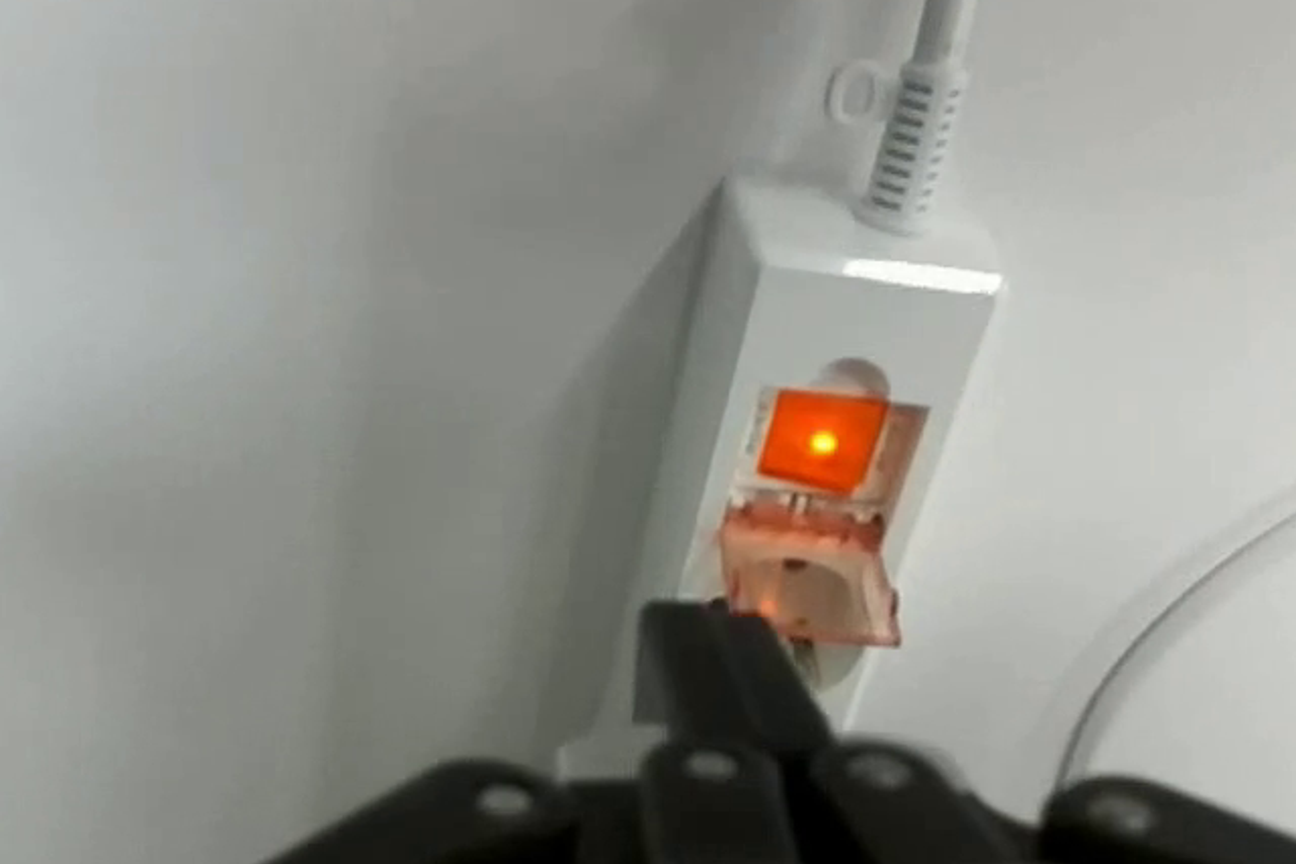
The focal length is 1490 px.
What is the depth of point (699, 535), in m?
0.299
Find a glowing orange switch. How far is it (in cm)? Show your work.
Position in the image: (819, 442)
Edge pixels: (768, 424), (873, 450)
Size in pixels = √((873 − 768)² + (450 − 424)²) = 108 px
Physical size ≈ 2.1 cm
Depth = focal length × physical size / size in pixels = 1490 × 2.1 / 108 = 29.0 cm
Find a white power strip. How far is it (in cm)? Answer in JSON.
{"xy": [837, 320], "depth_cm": 26.9}
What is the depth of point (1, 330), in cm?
32.0
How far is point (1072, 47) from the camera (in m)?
0.277
